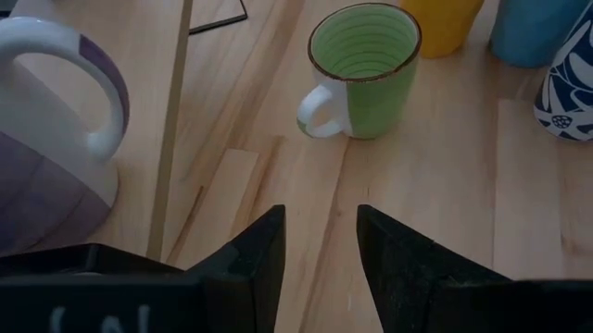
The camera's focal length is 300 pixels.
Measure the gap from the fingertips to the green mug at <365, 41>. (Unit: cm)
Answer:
roughly 21.1 cm
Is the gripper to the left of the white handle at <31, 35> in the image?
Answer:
no
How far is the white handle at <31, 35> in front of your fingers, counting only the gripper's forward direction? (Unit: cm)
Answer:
roughly 0.8 cm
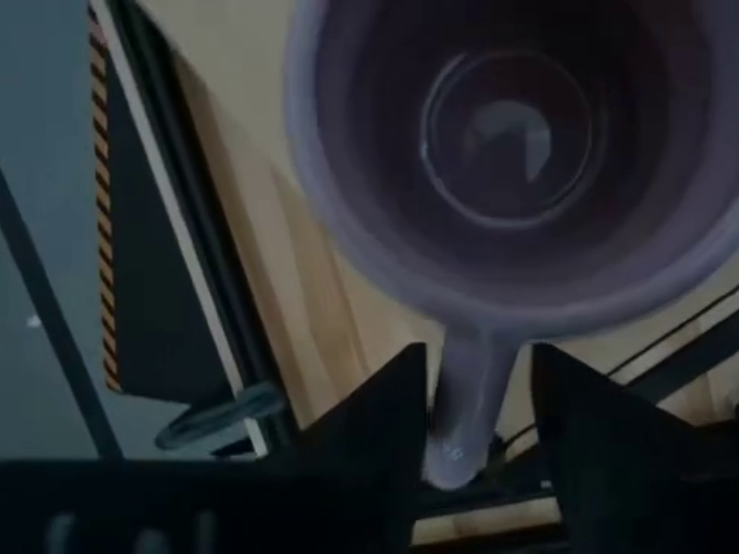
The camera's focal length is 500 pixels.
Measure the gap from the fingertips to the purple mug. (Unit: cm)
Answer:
roughly 6.3 cm
